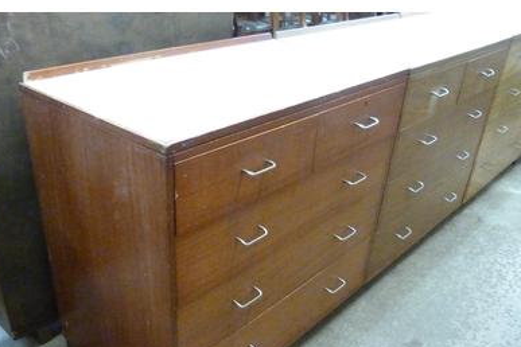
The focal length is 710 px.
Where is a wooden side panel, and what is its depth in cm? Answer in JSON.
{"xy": [111, 254], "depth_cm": 175.7}
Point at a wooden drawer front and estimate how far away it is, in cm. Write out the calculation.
Location: (273, 222)
Opposite edges: (177, 276), (389, 149)
Span in the image = √((389 - 177)² + (276 - 149)²) = 247 px
Real span ≈ 63.0 cm
Distance = focal length × real span / span in the image = 710 × 63.0 / 247 = 181.1 cm
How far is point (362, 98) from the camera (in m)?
1.901
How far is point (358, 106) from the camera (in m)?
1.896
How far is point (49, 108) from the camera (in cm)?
169.2
